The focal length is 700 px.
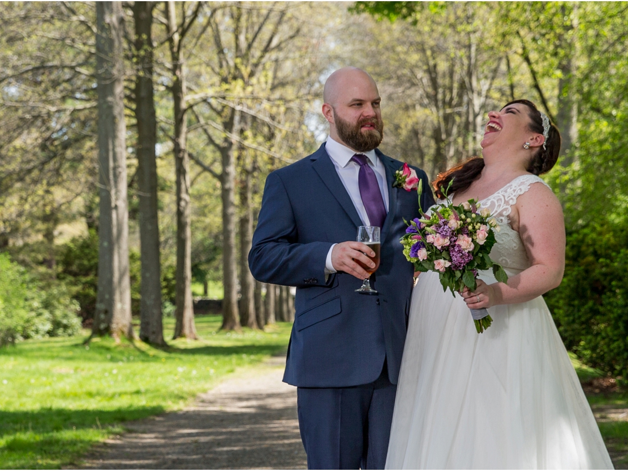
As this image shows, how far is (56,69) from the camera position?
51.2ft

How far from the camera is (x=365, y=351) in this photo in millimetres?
3349

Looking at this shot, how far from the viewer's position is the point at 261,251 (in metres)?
3.39

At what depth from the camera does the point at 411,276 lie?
364cm

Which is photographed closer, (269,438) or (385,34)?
(269,438)

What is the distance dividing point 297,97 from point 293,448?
32.8ft

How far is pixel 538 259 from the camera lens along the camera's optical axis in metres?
3.24

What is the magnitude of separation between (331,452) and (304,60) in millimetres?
19160

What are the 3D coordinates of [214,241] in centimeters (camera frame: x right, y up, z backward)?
(-563, -37, -3932)

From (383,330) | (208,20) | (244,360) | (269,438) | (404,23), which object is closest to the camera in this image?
(383,330)

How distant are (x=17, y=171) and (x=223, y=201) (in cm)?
708

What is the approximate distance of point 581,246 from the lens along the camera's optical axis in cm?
841

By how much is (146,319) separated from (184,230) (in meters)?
3.37

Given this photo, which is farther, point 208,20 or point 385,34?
point 385,34

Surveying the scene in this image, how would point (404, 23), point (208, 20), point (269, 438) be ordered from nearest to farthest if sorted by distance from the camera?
1. point (269, 438)
2. point (208, 20)
3. point (404, 23)

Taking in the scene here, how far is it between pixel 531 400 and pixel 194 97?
547 inches

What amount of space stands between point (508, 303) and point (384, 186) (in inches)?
34.6

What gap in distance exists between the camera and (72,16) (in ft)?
53.8

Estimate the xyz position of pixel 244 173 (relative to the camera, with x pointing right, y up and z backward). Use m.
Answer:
(-2.44, 2.20, -24.61)

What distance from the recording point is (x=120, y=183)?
13.9 m

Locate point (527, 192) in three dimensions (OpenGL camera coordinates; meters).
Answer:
(1.03, 0.21, -3.38)

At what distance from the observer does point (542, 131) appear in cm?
364
